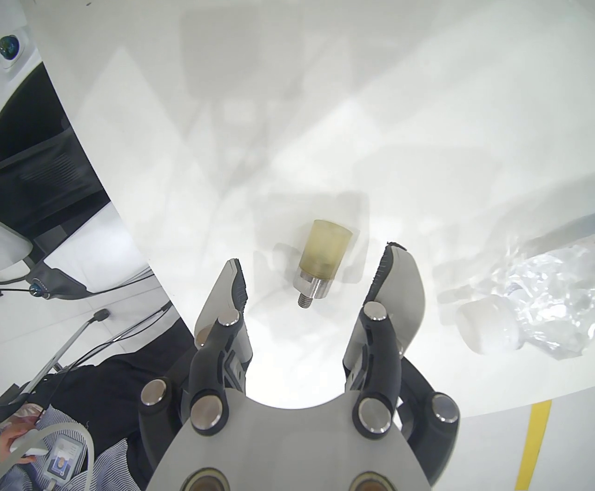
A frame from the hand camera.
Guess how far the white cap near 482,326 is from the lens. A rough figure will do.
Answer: 12 cm from the camera.
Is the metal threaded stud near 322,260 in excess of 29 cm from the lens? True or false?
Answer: false
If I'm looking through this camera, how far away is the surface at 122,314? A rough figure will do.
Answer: 93 cm.
